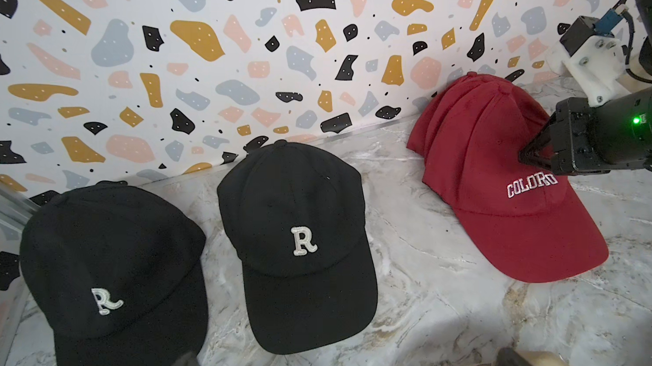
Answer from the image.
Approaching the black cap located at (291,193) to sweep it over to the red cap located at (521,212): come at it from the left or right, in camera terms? left
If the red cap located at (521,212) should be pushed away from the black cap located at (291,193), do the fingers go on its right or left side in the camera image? left
